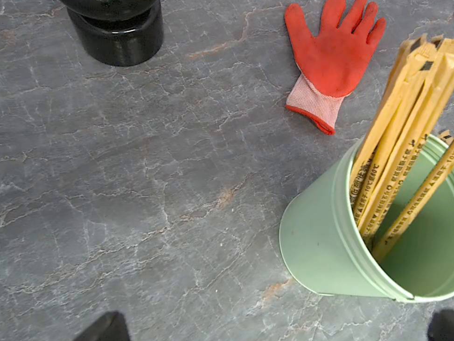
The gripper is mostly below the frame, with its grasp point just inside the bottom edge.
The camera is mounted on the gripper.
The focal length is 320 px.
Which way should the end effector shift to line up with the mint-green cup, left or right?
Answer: Right.
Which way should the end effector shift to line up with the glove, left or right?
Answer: Right.
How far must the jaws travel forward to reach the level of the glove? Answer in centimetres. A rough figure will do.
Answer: About 37 centimetres.
